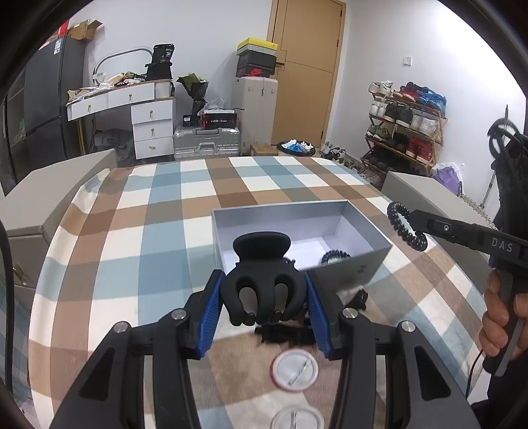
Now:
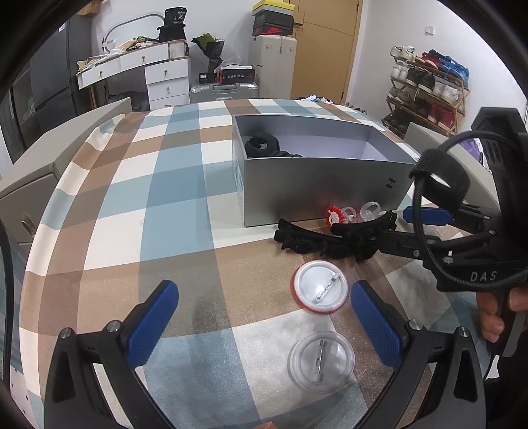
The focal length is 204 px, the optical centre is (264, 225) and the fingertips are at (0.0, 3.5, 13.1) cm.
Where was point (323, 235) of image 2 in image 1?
[297, 328]
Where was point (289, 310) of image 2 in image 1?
[269, 390]
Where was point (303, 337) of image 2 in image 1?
[281, 410]
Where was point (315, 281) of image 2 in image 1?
[290, 367]
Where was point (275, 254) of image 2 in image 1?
[256, 345]
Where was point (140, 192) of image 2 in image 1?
[129, 276]
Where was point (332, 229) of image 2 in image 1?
[305, 321]
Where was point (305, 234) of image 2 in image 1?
[280, 329]
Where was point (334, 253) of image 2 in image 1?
[307, 341]
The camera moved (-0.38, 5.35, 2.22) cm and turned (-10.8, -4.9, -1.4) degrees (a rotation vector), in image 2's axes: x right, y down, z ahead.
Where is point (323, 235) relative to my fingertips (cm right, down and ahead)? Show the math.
In image 1: (297, 328)
Lens distortion: too large to triangulate
Depth by eye: about 15.4 cm
Right of the camera: about 4.6 cm
Down from the camera: about 0.8 cm
Offset = (right, down, depth) - fingertips = (4.6, 0.8, 15.4) - (0.0, 3.5, 13.1) = (4.6, -2.7, 2.3) cm
Between the fingers? no
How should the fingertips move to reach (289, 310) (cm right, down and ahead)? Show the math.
In image 1: (269, 390)
Lens distortion: too large to triangulate
Depth by eye: about 12.5 cm
Right of the camera: about 1.7 cm
Down from the camera: about 5.6 cm
Offset = (right, down, depth) - fingertips = (1.7, 5.6, 12.5) - (0.0, 3.5, 13.1) = (1.7, 2.1, -0.6) cm
Between the fingers? no
